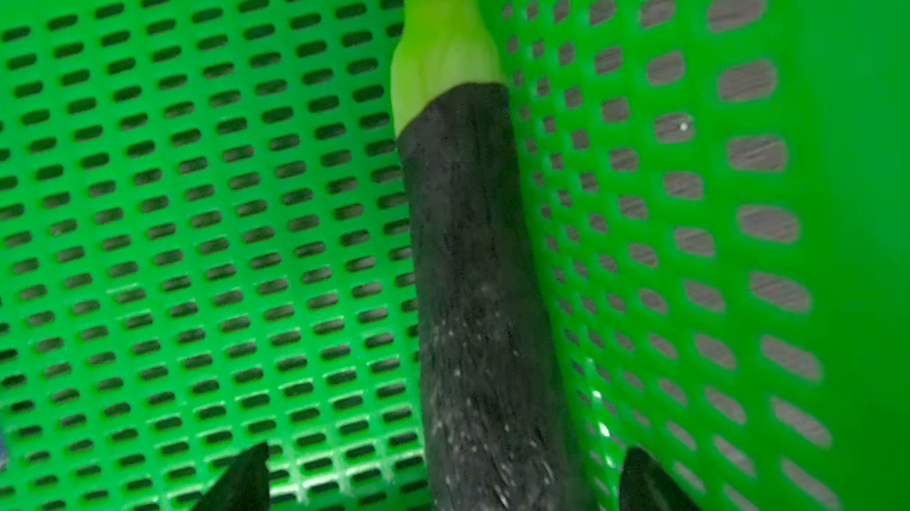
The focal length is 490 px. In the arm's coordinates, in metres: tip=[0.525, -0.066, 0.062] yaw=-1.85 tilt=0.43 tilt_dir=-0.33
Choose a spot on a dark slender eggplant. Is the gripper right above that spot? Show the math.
Dark slender eggplant: pixel (482, 318)
Spot straight below the gripper: (454, 450)
Error right in the image ≈ 0.005 m
Error up in the image ≈ 0.025 m
Image right, in the arm's axes = (cos(yaw), sin(yaw)) = (cos(-1.85), sin(-1.85)) = (-0.276, -0.961)
Image up, in the arm's axes = (-sin(yaw), cos(yaw)) = (0.961, -0.276)
Move = error right × image right + error up × image up = 0.005 × (-0.276, -0.961) + 0.025 × (0.961, -0.276) = (0.023, -0.012) m
New position = tip + move = (0.525, -0.066) + (0.023, -0.012) = (0.548, -0.078) m
Length of the move = √(0.023² + (-0.012)²) = 0.026 m
Lined up (within 0.02 m)? 0.026 ≥ 0.02, so no
